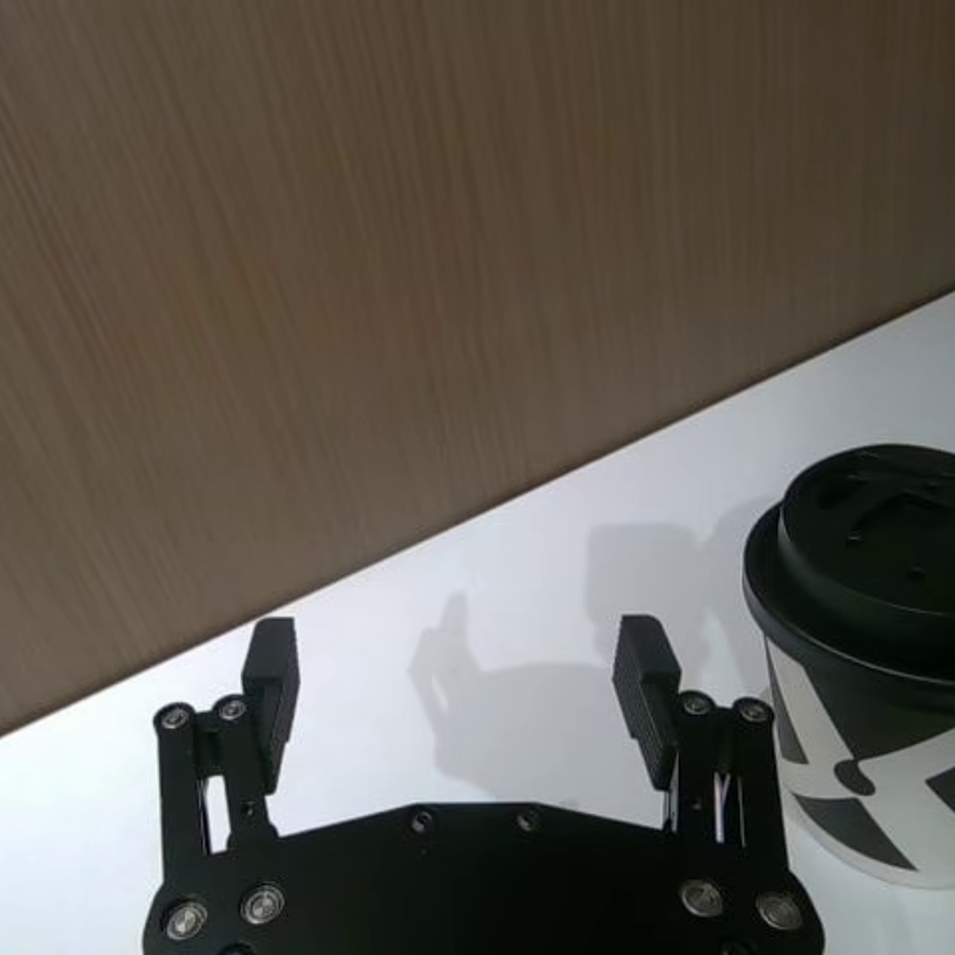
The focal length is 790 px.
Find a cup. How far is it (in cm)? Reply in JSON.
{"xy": [910, 675], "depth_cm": 17.0}
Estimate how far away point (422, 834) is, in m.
0.115
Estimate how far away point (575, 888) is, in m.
0.107
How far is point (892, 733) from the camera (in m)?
0.183
